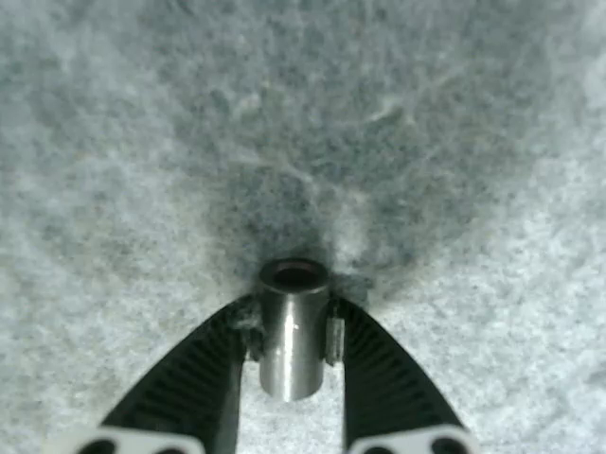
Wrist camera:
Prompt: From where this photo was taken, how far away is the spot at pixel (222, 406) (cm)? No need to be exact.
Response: 9 cm

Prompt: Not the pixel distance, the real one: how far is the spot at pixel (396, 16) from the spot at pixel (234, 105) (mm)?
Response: 47 mm

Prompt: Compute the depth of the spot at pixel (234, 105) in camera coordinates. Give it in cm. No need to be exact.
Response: 12 cm

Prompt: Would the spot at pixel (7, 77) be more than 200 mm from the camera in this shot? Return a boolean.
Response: False

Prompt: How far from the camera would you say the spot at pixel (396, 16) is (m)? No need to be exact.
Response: 0.11 m

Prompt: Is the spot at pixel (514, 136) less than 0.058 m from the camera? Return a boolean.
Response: False

